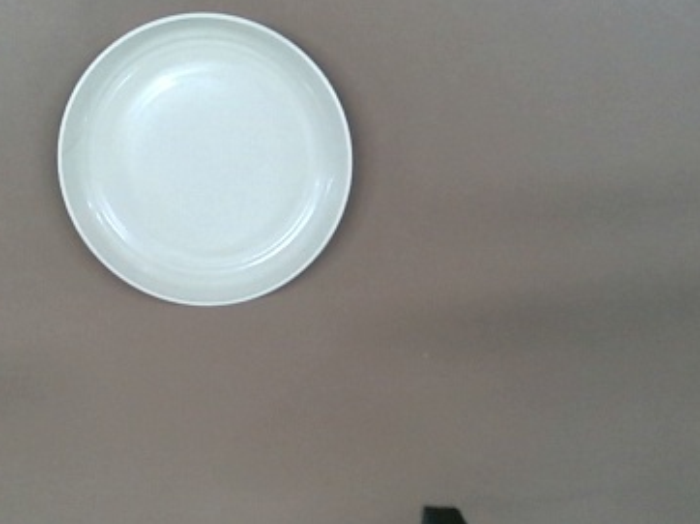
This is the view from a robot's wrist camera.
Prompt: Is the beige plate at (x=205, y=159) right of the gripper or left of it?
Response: left

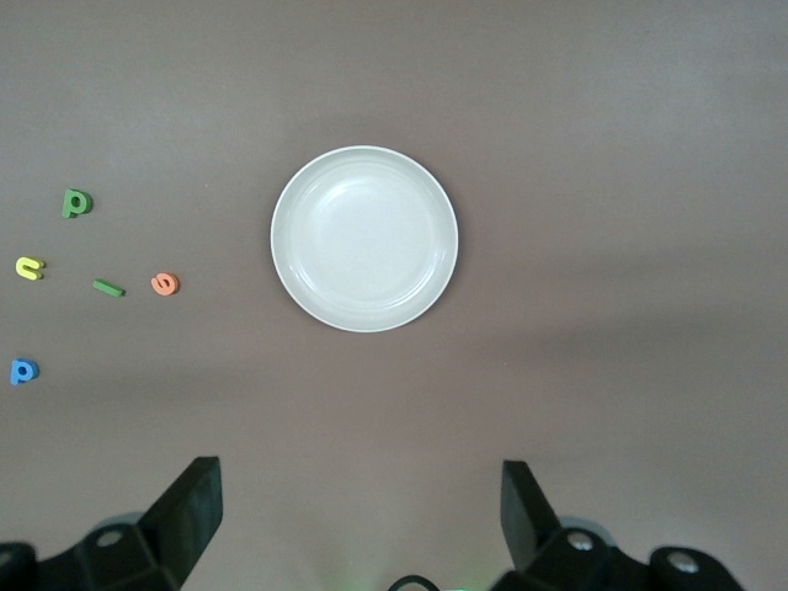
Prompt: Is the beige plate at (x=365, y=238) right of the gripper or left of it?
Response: left

